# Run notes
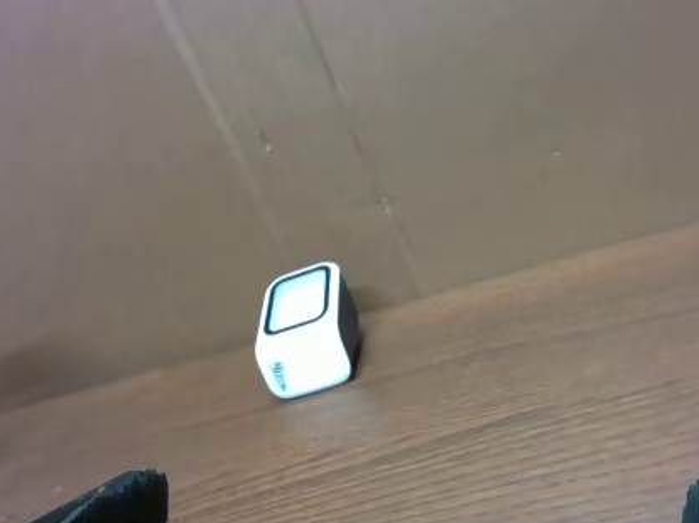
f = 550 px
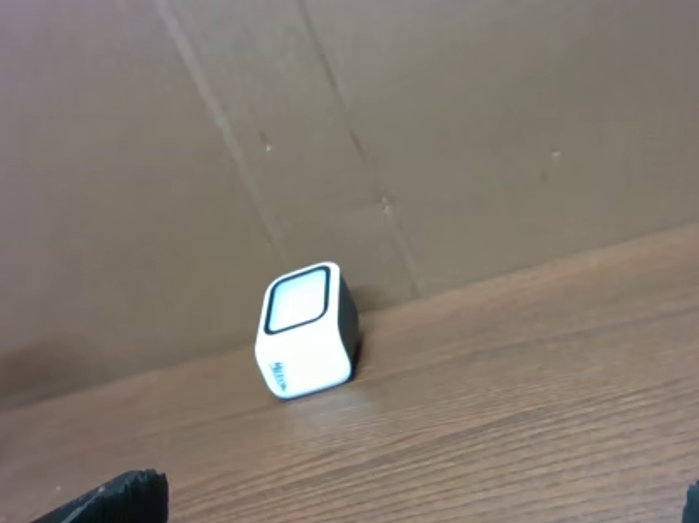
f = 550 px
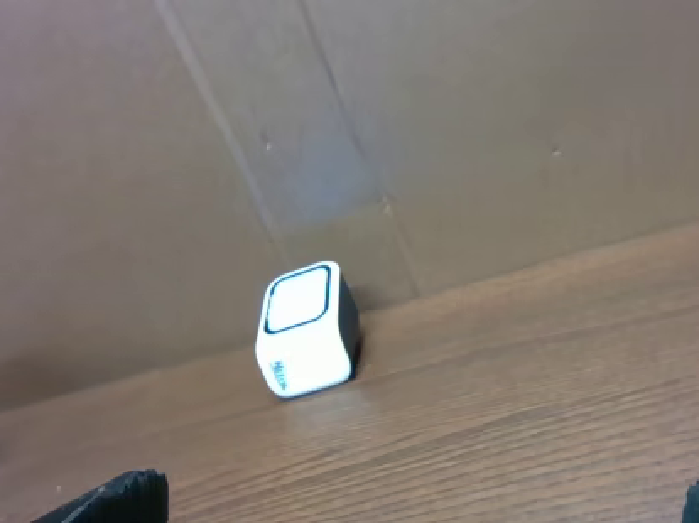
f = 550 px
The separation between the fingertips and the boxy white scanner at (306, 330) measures 44.6 cm.
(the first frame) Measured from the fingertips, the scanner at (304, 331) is 44.5 cm away.
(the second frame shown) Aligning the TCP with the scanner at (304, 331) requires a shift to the left.
